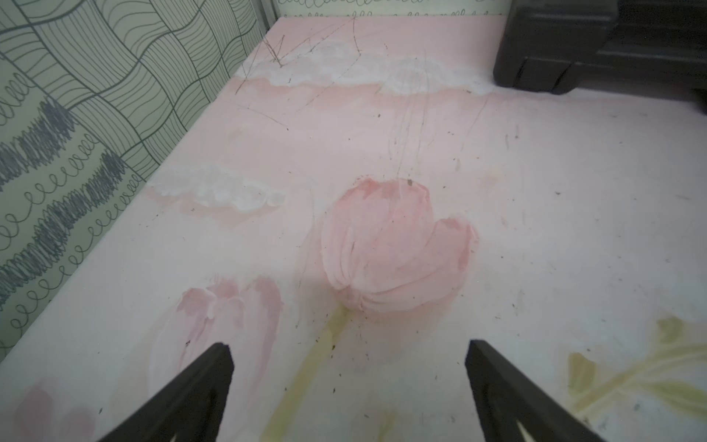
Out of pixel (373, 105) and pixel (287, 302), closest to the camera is pixel (287, 302).
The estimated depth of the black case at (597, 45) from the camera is 19.7cm.
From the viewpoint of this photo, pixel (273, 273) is 18.8cm away.
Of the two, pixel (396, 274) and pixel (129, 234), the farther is pixel (129, 234).
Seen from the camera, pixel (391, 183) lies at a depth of 21.5cm.
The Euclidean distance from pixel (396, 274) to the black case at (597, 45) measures 23.5cm.
